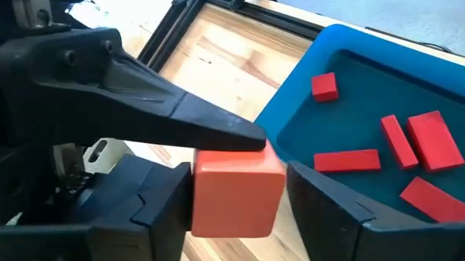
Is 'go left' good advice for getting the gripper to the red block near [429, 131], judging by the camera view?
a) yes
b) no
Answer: b) no
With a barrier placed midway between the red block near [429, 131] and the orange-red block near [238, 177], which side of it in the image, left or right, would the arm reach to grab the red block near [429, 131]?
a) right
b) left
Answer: a) right
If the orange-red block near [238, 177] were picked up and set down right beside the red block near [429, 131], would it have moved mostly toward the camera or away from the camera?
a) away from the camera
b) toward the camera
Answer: a) away from the camera
